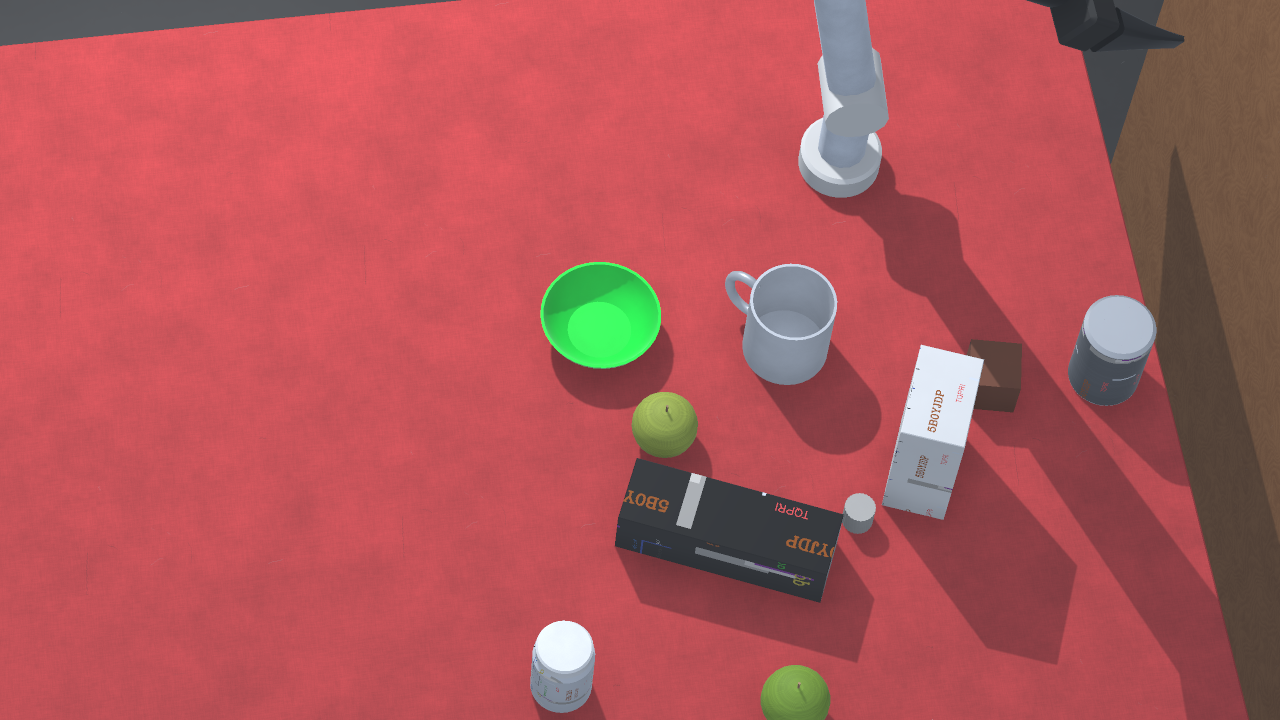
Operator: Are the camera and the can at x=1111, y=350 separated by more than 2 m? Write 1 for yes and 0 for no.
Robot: 1
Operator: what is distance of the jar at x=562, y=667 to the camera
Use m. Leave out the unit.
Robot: 3.57
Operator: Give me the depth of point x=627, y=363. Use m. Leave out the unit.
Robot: 3.84
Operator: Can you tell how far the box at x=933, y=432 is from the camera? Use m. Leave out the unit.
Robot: 3.64
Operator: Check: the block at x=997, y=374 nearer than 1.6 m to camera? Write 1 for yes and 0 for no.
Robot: 0
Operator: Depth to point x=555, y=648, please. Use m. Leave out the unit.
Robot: 3.58
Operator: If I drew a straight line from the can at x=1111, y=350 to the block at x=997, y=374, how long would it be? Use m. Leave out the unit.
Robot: 0.12
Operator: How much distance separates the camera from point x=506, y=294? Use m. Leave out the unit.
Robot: 3.87
